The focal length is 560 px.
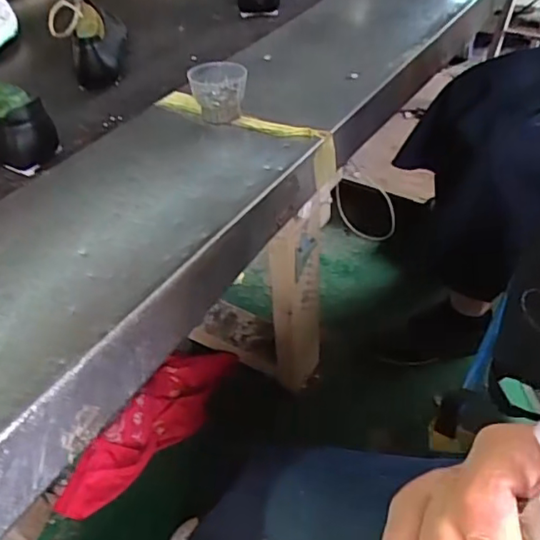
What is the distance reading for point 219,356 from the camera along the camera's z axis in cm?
119.3

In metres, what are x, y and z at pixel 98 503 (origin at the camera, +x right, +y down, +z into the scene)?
(-0.314, 0.427, 1.030)

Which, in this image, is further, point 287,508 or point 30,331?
point 287,508

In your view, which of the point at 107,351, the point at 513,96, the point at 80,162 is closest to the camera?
the point at 107,351

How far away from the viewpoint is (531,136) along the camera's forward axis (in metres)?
0.874

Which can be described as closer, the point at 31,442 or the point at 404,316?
the point at 31,442

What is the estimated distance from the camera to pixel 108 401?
40.1cm

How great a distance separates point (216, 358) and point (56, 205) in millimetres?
705

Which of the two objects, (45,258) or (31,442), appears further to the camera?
(45,258)

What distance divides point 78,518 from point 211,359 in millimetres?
382

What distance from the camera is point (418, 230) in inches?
56.98

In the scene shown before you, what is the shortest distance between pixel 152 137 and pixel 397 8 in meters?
0.552

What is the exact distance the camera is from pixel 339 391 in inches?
48.81

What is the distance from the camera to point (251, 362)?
1187 millimetres

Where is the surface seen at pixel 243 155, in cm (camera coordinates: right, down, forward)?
(-2.8, -11.9, 58.7)

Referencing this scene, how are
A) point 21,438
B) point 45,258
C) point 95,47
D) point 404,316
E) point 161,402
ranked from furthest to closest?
1. point 404,316
2. point 161,402
3. point 95,47
4. point 45,258
5. point 21,438

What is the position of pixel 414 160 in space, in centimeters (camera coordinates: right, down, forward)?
(27.0, -20.5, 105.3)

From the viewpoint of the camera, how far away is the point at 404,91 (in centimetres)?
73.1

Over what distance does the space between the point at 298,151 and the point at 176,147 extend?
0.135 m

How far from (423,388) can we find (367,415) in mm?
138

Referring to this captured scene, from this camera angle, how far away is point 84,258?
48.2 cm

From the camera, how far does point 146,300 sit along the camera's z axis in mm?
429

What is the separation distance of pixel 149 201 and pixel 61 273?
0.108 metres
